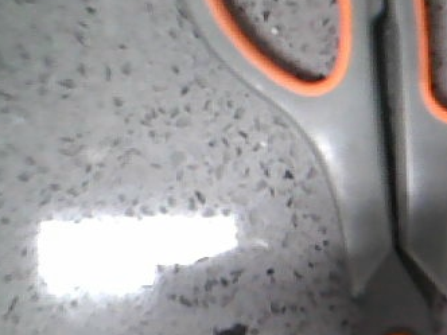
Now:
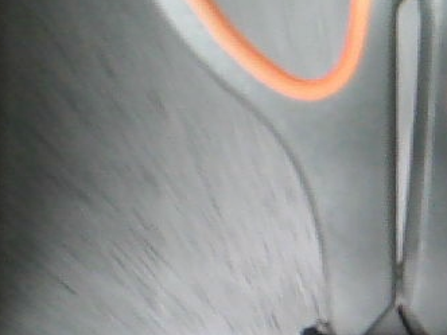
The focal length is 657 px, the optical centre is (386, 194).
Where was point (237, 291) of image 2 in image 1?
[138, 141]
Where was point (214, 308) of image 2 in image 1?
[101, 170]
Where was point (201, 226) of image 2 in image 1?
[66, 30]
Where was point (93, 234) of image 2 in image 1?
out of view
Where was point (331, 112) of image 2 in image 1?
moved
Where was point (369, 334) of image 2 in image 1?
moved
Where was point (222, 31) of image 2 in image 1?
moved
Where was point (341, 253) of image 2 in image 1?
moved
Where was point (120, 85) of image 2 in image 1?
out of view
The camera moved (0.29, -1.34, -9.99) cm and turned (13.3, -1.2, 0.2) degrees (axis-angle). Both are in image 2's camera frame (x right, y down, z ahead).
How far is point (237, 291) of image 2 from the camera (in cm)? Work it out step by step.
Match in image 1: (138, 141)
Lens distortion: small
Without the rotation = (138, 141) rotated by (-13.3, 1.2, -0.2) degrees = (152, 295)
Disparity in x = 152 - 237 = -85 px
Pixels from centre = 152 - 386 = -234 px
Depth = (focal length · move right - pixels from centre · move ahead) / disparity = (657 · 0.29 - (-234) · (-9.99)) / (-85) = (190.53 - 2337.66) / (-85) = -2147.13 / (-85) = 25.3 cm
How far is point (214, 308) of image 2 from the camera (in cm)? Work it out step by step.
Match in image 1: (101, 170)
Lens distortion: small
Without the rotation = (101, 170) rotated by (-13.3, 1.2, -0.2) degrees = (112, 325)
Disparity in x = 112 - 214 = -102 px
Pixels from centre = 112 - 386 = -274 px
Depth = (focal length · move right - pixels from centre · move ahead) / disparity = (657 · 0.29 - (-274) · (-9.99)) / (-102) = (190.53 - 2737.26) / (-102) = -2546.73 / (-102) = 25.0 cm
